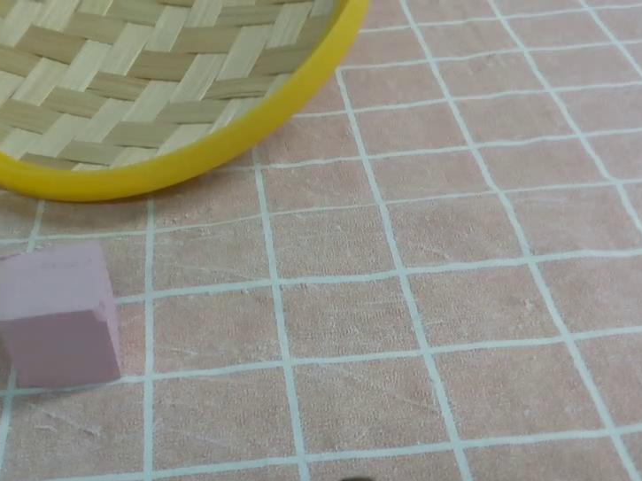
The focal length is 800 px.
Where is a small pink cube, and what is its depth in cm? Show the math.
Location: (57, 311)
Edge pixels: (47, 249), (67, 386)
Apparent span = sqrt((67 - 47)^2 + (386 - 249)^2) = 138 px
Actual span ≈ 4.8 cm
Depth = focal length * actual span / apparent span = 800 * 4.8 / 138 = 27.8 cm
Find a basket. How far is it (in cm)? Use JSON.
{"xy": [100, 98], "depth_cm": 39.2}
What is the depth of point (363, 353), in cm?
27.8
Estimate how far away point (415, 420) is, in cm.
25.7
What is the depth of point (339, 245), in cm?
31.9
